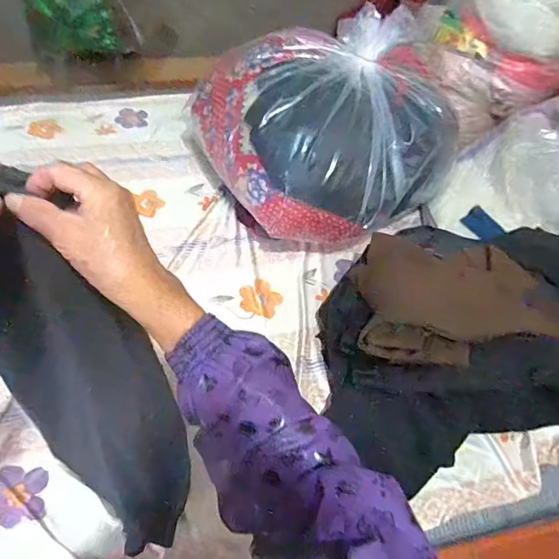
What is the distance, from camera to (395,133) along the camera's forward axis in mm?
996

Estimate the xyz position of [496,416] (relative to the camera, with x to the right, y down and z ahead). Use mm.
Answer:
(401, 256, 881)

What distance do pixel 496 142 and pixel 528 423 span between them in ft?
2.19

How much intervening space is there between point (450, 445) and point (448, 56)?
39.71 inches

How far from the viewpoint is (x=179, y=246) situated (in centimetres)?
109.3

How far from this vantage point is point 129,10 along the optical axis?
199.3 centimetres

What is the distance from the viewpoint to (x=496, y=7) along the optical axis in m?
1.16

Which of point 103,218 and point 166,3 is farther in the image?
point 166,3

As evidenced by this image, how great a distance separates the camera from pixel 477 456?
878 millimetres

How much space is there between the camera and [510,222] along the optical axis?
46.09 inches

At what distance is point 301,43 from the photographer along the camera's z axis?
104.4 centimetres

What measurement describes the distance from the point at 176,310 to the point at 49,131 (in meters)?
1.23

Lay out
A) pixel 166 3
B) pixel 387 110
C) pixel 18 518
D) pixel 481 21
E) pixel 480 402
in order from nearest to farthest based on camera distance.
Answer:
pixel 18 518
pixel 480 402
pixel 387 110
pixel 481 21
pixel 166 3

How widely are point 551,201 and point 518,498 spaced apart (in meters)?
0.65

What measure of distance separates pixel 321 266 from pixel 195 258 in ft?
1.04

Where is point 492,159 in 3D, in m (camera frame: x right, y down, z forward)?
(0.524, -0.301, 1.169)

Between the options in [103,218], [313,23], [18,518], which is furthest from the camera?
[313,23]

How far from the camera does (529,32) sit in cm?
116.8

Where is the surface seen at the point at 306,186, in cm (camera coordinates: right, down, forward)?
(5.3, -19.7, 95.1)

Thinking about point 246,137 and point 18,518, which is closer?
point 18,518

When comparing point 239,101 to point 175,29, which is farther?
point 175,29

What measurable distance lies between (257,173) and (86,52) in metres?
1.55

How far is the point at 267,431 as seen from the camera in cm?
30.7
